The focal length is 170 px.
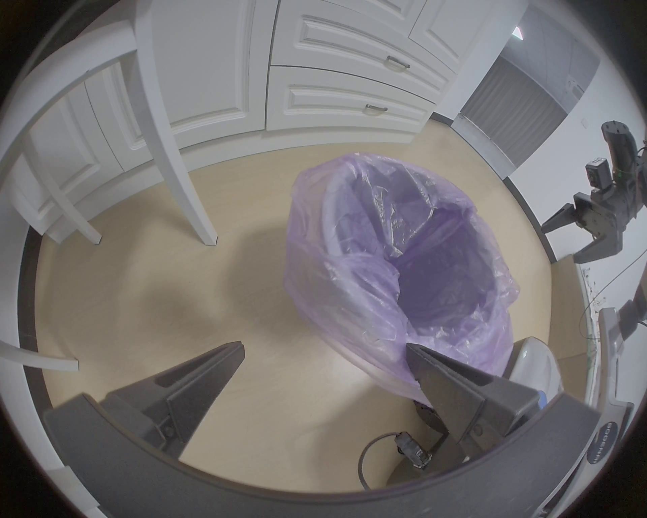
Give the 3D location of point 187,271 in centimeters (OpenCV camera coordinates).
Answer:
(-27.8, 2.5, 30.1)

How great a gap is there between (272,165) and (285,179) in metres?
0.072

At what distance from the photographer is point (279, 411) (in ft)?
0.789

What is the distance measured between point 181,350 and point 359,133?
2.808 ft

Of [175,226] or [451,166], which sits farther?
[451,166]

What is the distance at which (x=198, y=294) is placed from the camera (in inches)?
11.45

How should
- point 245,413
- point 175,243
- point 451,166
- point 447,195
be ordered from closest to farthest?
point 447,195 → point 245,413 → point 175,243 → point 451,166

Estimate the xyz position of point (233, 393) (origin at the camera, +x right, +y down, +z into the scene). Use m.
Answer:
(-0.156, 0.231, 0.236)

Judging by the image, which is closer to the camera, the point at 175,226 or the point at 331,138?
the point at 175,226

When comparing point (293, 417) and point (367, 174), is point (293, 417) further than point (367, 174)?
Yes

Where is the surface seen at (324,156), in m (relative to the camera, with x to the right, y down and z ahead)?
(0.003, -0.357, 0.550)

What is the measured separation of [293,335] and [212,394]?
0.849 ft

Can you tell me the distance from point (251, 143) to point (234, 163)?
7.7cm

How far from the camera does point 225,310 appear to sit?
0.292 meters

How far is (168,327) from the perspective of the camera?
249 millimetres

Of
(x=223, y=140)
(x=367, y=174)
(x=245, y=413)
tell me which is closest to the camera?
(x=367, y=174)

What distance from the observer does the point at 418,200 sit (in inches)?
8.24

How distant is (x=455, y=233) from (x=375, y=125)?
2.065 ft

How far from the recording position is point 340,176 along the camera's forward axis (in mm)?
146

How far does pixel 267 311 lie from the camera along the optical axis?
312 millimetres

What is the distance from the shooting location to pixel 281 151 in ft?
1.680

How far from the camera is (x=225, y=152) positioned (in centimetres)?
41.8

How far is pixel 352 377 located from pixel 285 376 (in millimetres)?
125
